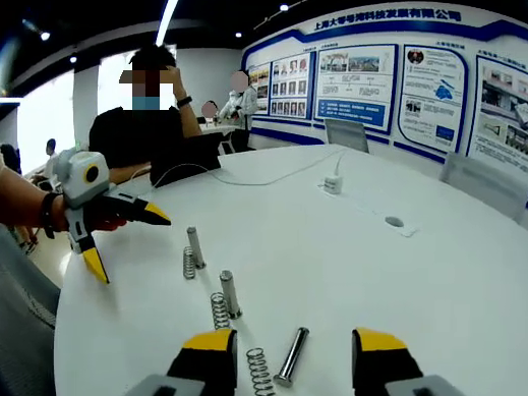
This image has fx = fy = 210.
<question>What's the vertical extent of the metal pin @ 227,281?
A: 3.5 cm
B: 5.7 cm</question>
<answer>B</answer>
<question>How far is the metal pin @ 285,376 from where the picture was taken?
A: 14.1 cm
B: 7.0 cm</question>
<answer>A</answer>
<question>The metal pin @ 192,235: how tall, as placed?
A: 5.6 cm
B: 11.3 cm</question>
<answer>A</answer>
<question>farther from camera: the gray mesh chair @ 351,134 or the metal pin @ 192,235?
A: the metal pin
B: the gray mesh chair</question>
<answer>B</answer>
